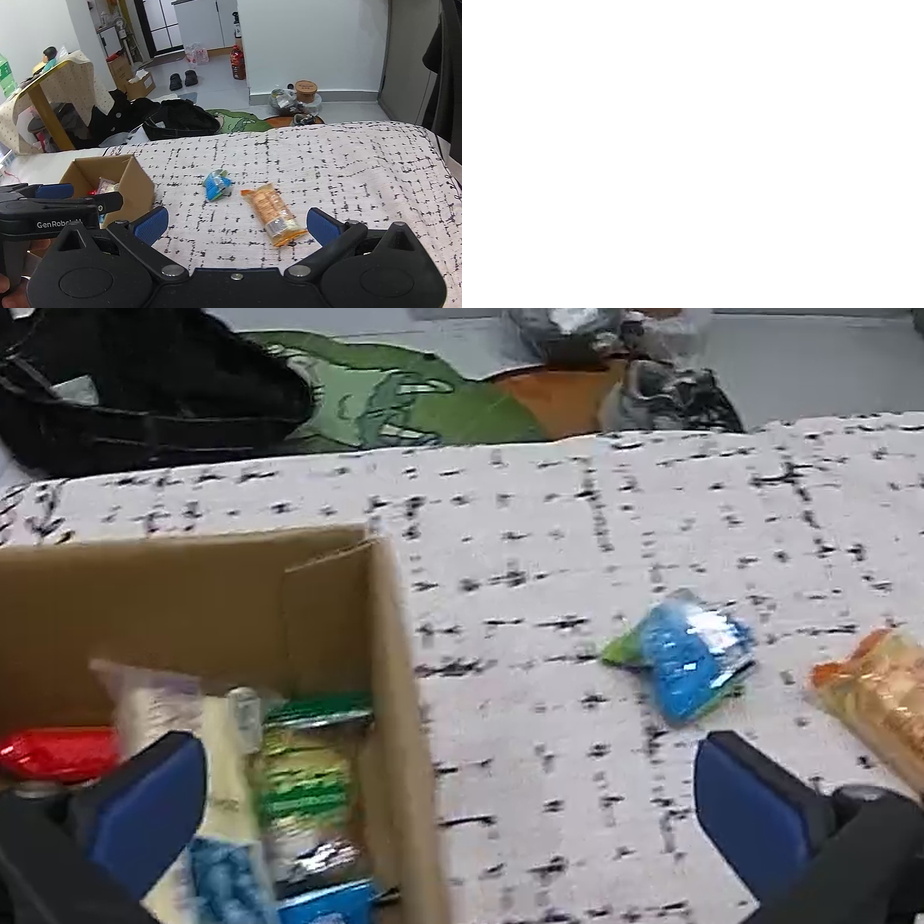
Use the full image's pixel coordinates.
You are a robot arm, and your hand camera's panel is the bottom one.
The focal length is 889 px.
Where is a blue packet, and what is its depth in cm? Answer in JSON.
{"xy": [682, 652], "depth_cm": 31.7}
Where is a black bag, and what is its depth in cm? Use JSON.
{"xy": [139, 388], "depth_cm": 92.9}
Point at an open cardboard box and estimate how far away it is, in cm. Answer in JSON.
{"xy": [399, 690], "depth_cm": 21.4}
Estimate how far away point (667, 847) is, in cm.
28.5
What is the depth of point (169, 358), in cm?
99.2
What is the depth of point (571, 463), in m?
0.412
